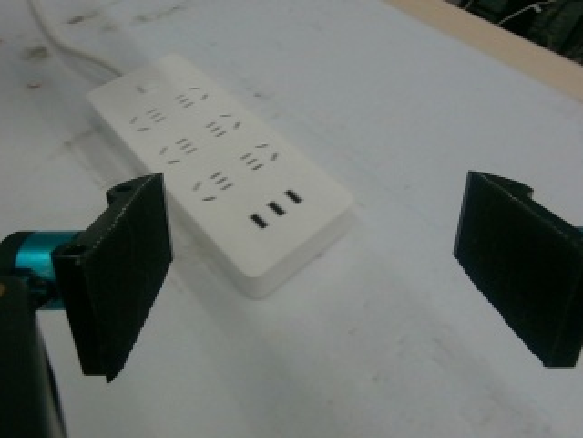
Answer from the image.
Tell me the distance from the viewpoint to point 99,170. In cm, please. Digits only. 30
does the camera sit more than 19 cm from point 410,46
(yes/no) yes
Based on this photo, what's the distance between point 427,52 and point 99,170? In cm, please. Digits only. 32
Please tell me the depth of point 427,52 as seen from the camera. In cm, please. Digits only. 39
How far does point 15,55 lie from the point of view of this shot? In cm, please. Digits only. 38
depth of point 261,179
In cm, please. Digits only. 25
